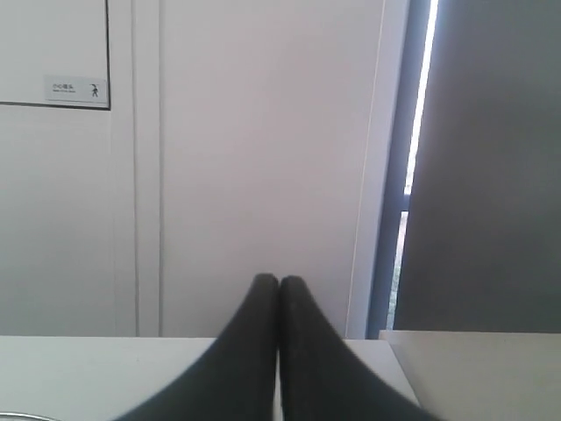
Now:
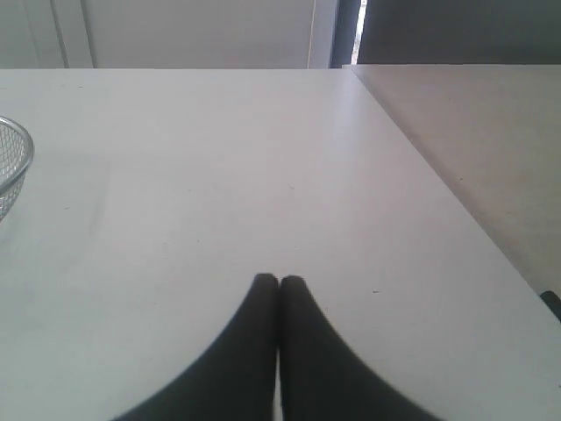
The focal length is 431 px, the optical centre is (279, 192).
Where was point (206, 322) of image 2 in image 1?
out of view
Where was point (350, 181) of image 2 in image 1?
out of view
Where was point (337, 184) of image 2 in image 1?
out of view
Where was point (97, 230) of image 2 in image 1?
out of view
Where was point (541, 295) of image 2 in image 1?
out of view
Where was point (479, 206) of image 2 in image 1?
out of view
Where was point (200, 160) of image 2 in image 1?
out of view
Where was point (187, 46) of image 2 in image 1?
[247, 285]
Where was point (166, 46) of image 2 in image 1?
[229, 285]
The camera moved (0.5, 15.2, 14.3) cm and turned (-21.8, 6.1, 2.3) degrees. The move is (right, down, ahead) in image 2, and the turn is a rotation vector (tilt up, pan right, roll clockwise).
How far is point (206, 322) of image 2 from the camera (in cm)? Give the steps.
In image 1: out of view, so can't triangulate
Depth ~ 29.4 cm
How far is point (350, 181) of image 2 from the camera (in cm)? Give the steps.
In image 1: out of view, so can't triangulate
Depth ~ 44.1 cm
